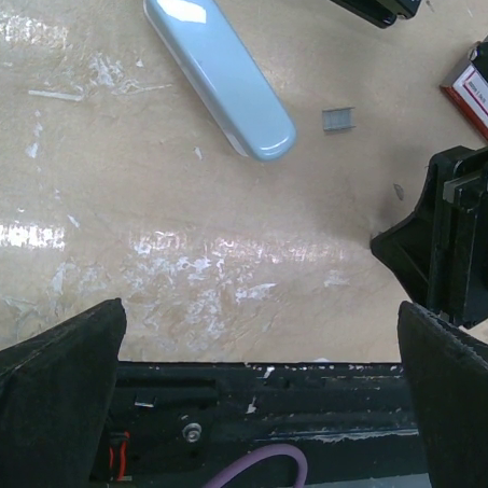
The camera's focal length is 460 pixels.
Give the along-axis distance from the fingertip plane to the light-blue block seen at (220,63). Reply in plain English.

It's 13.2 centimetres.

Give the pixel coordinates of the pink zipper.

I can't find the pink zipper in this picture.

